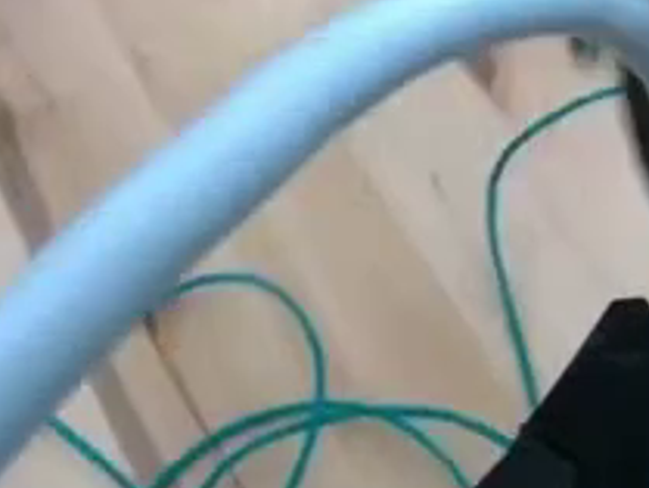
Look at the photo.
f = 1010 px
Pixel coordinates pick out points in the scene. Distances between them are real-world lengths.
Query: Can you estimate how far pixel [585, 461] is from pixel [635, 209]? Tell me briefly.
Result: Roughly 230 mm in a straight line.
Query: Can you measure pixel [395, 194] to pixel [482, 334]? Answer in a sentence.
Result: They're about 48 mm apart.
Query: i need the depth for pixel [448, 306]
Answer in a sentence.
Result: I'd estimate 272 mm.
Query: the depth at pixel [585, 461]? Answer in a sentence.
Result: Its depth is about 68 mm.
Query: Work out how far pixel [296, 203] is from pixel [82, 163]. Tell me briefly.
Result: Close to 57 mm.
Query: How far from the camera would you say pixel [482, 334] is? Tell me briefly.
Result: Close to 268 mm.
